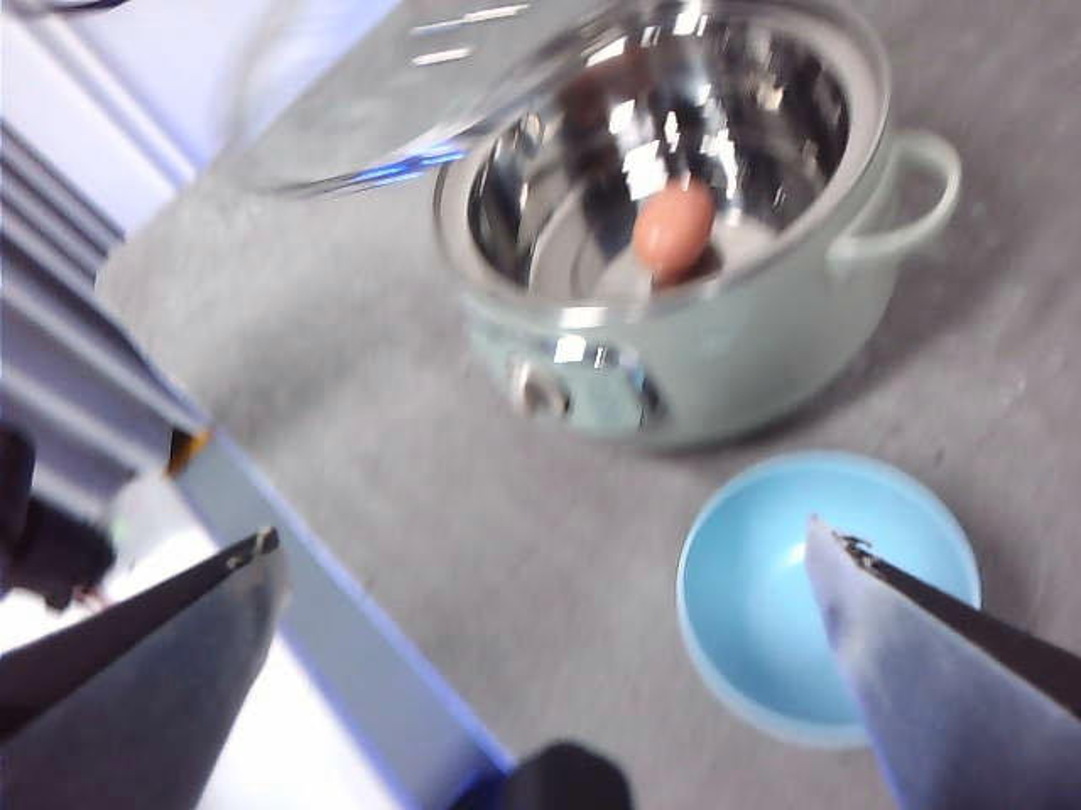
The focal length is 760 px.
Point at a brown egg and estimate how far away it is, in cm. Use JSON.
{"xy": [673, 223], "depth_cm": 41.8}
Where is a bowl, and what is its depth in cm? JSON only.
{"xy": [755, 642], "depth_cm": 35.9}
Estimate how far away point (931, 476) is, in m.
0.387
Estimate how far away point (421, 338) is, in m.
0.570
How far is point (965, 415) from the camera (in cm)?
39.7
